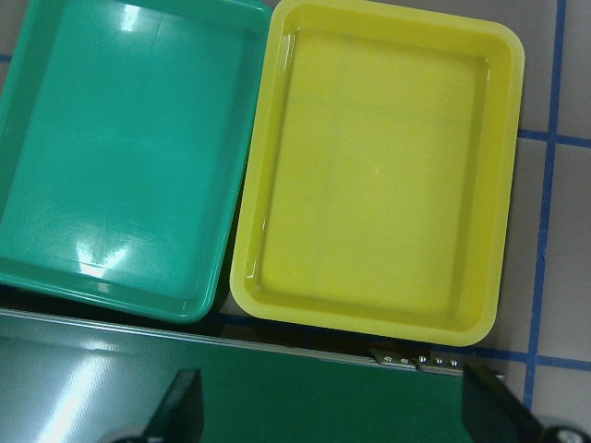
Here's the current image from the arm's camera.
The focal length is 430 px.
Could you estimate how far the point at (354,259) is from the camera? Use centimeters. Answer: about 44.8 centimeters
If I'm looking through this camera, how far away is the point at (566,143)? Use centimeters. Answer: about 46.7 centimeters
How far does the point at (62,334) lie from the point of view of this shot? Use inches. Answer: about 14.5 inches
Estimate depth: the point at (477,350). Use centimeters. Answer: about 44.7 centimeters
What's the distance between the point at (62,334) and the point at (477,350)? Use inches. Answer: about 15.7 inches
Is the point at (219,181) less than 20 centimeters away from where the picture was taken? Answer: no
